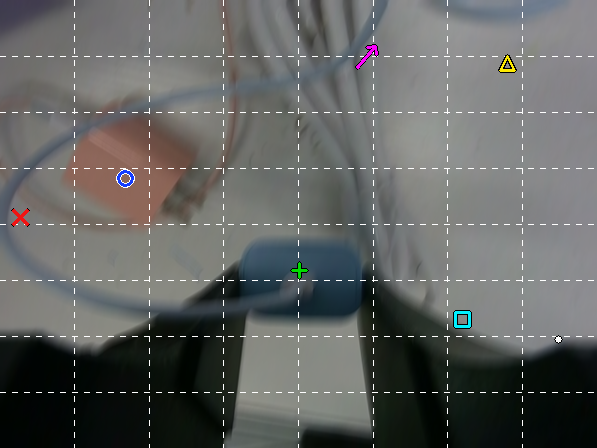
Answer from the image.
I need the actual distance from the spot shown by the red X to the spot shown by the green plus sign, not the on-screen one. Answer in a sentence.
The segment joining the spot shown by the red X and the spot shown by the green plus sign has a length of 17.6 cm.
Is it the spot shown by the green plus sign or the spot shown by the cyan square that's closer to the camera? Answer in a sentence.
Looking at the spot shown by the green plus sign and the spot shown by the cyan square, what sits nearer the lens is the spot shown by the green plus sign.
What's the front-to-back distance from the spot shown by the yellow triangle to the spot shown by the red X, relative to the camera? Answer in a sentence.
Taking the spot shown by the yellow triangle as the reference, the spot shown by the red X is farther away by 4.9 cm.
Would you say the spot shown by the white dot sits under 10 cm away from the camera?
Nope
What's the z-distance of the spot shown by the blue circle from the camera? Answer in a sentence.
The camera sees the spot shown by the blue circle at a depth of 16.0 cm.
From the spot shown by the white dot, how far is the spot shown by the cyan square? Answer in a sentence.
From the spot shown by the white dot to the spot shown by the cyan square it is 6.9 cm.
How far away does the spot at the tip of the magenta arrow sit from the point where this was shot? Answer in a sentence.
From the viewpoint of this photo, the spot at the tip of the magenta arrow is 14.9 cm away.
